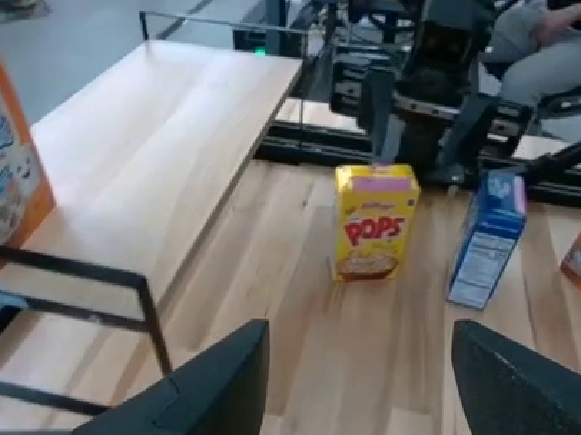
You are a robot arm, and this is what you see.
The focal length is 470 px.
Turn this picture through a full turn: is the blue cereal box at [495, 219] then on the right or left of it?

right

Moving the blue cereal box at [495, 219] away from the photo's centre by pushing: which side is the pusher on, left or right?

left

